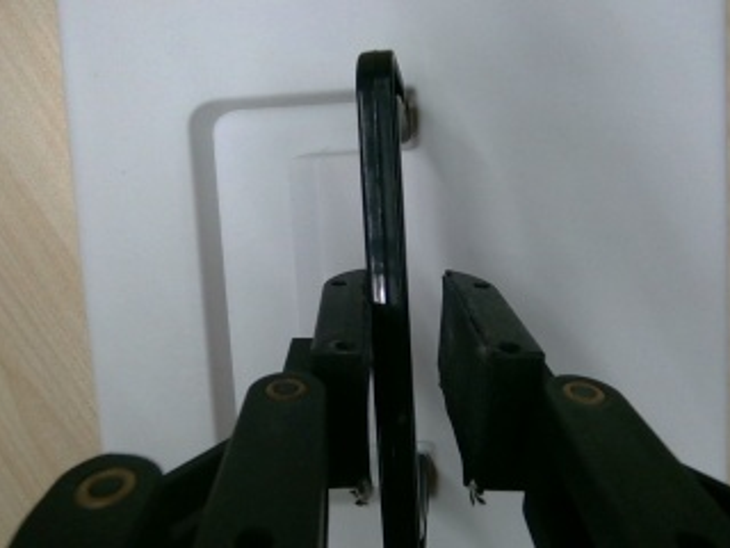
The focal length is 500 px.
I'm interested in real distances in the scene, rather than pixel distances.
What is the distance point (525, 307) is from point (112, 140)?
14.1 cm

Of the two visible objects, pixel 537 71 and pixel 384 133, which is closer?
pixel 384 133

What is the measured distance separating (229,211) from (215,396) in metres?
0.060

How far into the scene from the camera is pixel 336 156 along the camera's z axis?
15.5 cm

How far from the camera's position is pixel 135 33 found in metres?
0.150

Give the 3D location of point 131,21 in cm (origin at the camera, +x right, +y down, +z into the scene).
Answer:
(-7.2, -7.7, 14.9)

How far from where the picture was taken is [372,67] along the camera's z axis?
0.086m

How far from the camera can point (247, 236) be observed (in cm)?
15.7

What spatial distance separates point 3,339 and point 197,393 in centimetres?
6.5

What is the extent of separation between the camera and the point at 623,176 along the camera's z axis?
158mm

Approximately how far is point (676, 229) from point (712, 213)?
1.2 centimetres

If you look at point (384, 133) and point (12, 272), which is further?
point (12, 272)

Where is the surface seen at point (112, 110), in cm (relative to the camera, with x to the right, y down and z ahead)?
(-7.8, -5.1, 15.2)

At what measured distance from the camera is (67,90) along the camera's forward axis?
149 millimetres

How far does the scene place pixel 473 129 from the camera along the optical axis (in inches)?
6.12

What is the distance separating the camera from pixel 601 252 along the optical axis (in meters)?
0.161

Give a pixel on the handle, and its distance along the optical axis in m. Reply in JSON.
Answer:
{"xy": [382, 229], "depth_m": 0.089}
